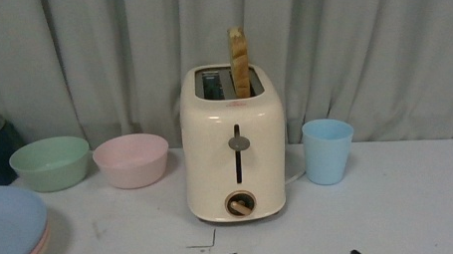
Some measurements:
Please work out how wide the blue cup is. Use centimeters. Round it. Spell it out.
six centimetres
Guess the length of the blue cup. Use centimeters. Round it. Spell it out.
eleven centimetres
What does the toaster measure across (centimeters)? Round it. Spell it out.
thirteen centimetres
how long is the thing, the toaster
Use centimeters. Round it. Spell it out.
nineteen centimetres
